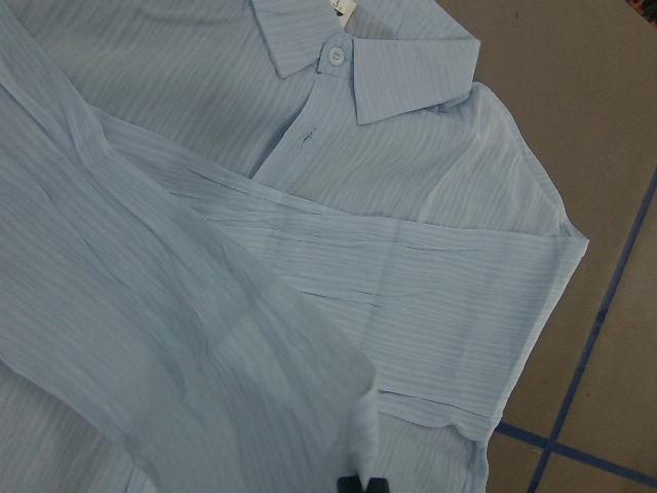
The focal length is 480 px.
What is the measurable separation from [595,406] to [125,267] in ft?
1.449

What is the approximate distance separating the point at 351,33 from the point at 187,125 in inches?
5.36

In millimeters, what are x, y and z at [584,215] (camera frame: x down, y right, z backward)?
(-31, 234, -437)

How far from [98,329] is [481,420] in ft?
0.991

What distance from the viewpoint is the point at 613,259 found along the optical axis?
1.489 feet

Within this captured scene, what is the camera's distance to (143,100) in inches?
11.69

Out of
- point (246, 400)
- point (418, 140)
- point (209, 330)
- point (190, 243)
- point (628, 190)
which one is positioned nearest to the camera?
point (246, 400)

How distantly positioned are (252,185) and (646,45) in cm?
40.2

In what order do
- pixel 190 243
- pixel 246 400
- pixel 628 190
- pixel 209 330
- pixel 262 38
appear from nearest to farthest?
1. pixel 246 400
2. pixel 209 330
3. pixel 190 243
4. pixel 262 38
5. pixel 628 190

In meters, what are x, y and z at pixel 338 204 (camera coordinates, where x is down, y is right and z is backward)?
(-0.033, 0.007, -0.349)

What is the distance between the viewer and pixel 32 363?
281 mm

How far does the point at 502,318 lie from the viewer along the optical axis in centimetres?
40.5

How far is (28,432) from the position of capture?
288 millimetres

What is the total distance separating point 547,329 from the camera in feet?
1.416

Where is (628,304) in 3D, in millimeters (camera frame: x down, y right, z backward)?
(54, 293, -466)

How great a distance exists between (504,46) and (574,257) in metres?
0.187

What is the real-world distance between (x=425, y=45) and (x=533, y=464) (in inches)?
14.89

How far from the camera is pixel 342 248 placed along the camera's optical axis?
1.161 feet

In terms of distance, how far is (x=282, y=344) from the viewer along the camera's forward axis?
0.241m

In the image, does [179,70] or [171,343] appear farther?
[179,70]

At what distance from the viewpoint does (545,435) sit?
0.441 metres

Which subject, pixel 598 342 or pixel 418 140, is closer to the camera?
pixel 418 140

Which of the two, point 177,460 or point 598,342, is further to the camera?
point 598,342
